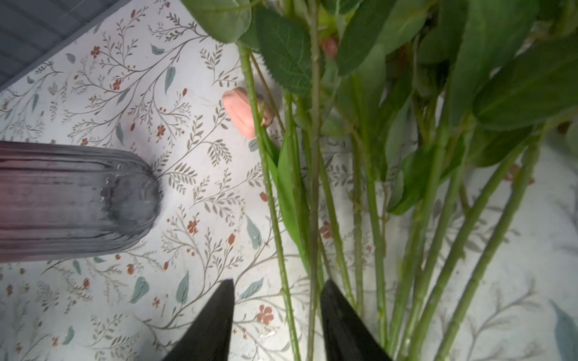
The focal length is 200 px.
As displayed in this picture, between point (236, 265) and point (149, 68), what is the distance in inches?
9.76

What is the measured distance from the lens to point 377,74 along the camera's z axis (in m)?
0.12

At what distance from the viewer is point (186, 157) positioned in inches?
8.75

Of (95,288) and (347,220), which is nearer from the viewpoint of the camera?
(347,220)

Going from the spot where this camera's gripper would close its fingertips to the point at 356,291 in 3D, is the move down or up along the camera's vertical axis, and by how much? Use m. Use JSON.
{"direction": "down", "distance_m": 0.030}

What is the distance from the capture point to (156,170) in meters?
0.23

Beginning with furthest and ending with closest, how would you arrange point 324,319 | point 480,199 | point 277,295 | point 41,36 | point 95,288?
point 41,36, point 95,288, point 277,295, point 480,199, point 324,319

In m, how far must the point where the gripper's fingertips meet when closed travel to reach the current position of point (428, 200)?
0.09

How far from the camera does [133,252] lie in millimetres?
233

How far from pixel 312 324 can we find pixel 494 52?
18.5 centimetres

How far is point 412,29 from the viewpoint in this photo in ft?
0.35

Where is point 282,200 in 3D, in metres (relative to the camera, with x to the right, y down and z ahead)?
(0.003, 0.019, 0.161)

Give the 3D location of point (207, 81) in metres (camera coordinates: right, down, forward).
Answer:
(-0.078, -0.098, 0.223)

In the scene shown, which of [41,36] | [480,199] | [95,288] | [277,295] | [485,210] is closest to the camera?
[480,199]

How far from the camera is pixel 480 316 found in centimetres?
13.2

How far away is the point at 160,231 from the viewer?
223 mm

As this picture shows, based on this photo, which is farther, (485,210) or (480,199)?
(485,210)

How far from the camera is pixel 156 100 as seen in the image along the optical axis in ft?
0.81

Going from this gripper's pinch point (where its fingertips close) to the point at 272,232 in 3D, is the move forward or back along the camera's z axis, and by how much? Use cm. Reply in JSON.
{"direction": "forward", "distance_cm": 8.8}

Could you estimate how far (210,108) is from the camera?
0.716 feet

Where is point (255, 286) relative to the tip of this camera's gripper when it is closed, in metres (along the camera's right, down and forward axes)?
(-0.020, 0.043, 0.088)

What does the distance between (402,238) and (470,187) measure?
0.181ft

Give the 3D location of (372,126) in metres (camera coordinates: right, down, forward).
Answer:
(0.058, -0.028, 0.123)

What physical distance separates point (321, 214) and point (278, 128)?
0.272 ft

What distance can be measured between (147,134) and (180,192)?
0.09 meters

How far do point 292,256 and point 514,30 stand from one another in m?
0.18

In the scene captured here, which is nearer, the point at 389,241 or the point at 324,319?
the point at 324,319
